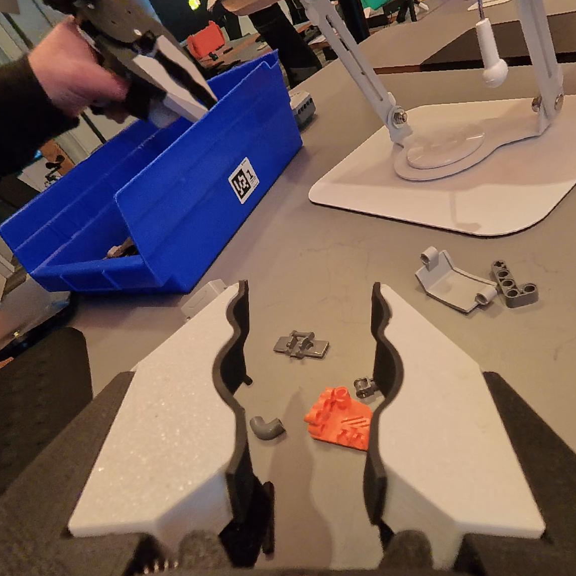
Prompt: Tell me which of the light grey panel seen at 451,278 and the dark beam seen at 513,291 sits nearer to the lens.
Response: The dark beam.

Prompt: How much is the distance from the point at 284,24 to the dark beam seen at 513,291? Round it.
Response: 2.57 m.

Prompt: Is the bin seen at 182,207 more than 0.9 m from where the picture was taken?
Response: No.

